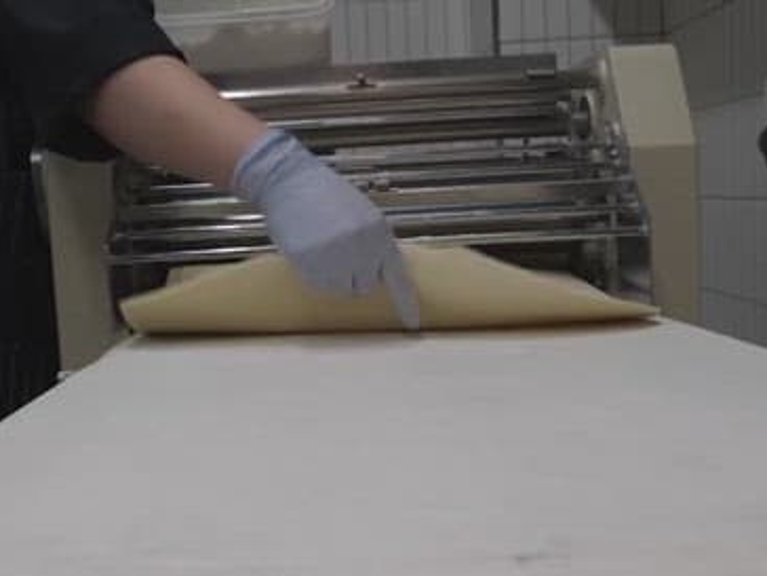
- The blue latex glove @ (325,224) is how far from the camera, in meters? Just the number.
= 1.57
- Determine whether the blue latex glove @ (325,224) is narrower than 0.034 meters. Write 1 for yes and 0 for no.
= 0
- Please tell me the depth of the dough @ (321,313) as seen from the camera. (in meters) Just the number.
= 1.63
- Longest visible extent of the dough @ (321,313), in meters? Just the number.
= 0.45
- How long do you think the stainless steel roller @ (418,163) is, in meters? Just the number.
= 0.48
